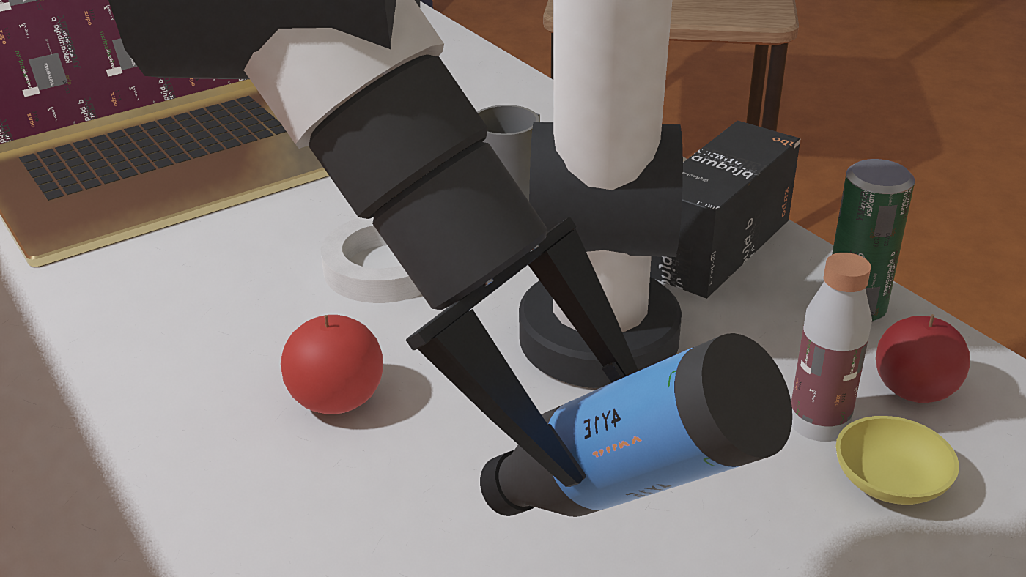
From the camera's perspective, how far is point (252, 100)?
1.313 metres

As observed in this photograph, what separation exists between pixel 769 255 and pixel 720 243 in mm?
95

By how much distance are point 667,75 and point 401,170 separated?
8.197 feet

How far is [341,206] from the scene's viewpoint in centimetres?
113.7

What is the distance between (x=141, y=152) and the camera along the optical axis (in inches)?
47.71

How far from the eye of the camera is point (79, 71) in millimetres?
1246

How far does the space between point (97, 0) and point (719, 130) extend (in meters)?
1.652

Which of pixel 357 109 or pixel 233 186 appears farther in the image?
pixel 233 186

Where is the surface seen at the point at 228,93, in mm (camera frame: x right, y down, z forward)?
(-336, -230, 1333)

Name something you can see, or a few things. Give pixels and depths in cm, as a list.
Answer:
- bottle (654,431): 44.8 cm

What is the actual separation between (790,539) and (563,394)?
0.700 ft

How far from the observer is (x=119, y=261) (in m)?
1.057

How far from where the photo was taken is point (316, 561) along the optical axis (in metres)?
0.751

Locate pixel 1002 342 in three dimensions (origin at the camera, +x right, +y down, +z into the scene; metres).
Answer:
(0.839, 0.092, 1.937)

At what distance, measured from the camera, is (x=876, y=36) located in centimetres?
305.9

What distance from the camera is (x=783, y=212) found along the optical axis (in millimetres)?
1080

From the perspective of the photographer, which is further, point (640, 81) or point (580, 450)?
point (640, 81)

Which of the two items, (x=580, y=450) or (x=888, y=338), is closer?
(x=580, y=450)
